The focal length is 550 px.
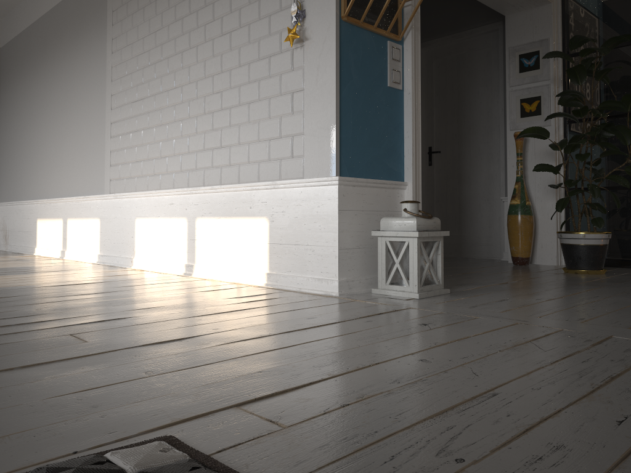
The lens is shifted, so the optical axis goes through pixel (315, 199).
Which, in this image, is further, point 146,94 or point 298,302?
point 146,94

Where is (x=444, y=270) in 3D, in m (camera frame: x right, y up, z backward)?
(0.98, -0.54, -4.13)

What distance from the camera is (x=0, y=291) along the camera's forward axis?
287 cm

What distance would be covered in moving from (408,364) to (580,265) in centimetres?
290

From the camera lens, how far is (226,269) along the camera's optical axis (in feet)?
11.1

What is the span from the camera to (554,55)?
4.05 meters

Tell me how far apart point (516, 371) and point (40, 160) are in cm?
578

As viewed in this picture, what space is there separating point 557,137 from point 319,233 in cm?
280

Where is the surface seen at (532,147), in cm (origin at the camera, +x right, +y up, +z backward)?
(188, 45, -472)

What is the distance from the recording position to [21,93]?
6441 mm

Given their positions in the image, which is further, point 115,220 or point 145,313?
point 115,220

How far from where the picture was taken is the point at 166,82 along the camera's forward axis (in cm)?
396

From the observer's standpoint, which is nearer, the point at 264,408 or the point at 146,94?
the point at 264,408

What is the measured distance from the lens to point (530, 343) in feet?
5.48

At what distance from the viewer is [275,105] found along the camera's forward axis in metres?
3.07

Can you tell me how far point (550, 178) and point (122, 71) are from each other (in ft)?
12.1

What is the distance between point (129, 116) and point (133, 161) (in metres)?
0.38

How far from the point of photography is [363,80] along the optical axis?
2.91 metres

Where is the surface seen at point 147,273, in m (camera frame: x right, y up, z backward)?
(-1.19, -0.53, -3.87)

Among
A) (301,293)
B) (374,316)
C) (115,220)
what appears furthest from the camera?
(115,220)

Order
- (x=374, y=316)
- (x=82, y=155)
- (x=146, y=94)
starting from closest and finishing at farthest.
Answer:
(x=374, y=316) < (x=146, y=94) < (x=82, y=155)

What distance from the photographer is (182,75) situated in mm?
3793

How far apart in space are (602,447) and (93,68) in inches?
198
